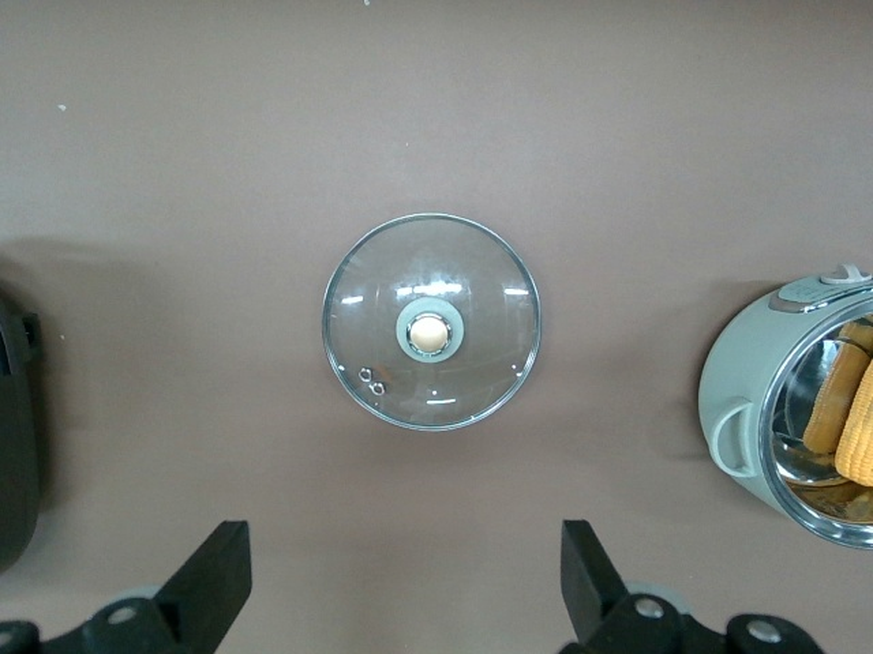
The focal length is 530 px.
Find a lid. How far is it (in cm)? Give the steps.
Location: (433, 323)
Endpoints: (322, 322), (539, 322)
Size in the image = 539 - 322 = 217 px
Physical size ≈ 23.7 cm
Depth = focal length × physical size / size in the image = 530 × 23.7 / 217 = 57.9 cm
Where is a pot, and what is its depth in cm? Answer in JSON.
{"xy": [798, 416], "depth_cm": 50.8}
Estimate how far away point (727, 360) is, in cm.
53.4
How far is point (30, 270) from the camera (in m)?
0.572
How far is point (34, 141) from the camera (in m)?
0.549
